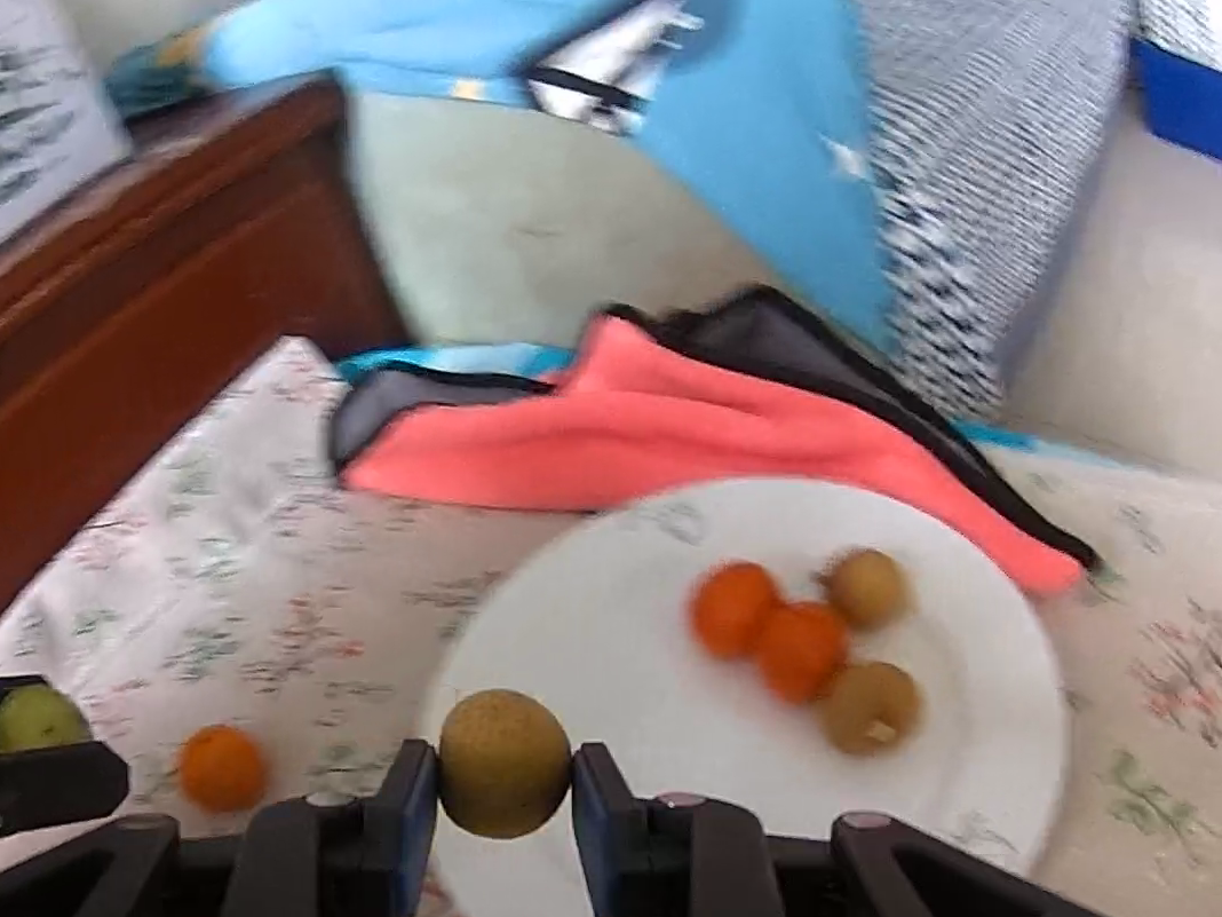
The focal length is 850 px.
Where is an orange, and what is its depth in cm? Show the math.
Pixel: (729, 605)
Edges: (706, 648), (758, 564)
Size in the image = √((758 - 706)² + (648 - 564)²) = 99 px
Physical size ≈ 3.2 cm
Distance from the camera = focal length × physical size / size in the image = 850 × 3.2 / 99 = 27.5 cm
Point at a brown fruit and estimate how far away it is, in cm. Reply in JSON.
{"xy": [869, 709], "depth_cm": 22.2}
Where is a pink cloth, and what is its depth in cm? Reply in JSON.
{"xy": [640, 419], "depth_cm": 34.4}
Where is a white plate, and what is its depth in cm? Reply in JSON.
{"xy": [582, 631], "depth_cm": 30.1}
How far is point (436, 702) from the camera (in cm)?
28.9
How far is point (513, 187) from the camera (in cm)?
41.8
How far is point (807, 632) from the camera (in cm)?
24.3
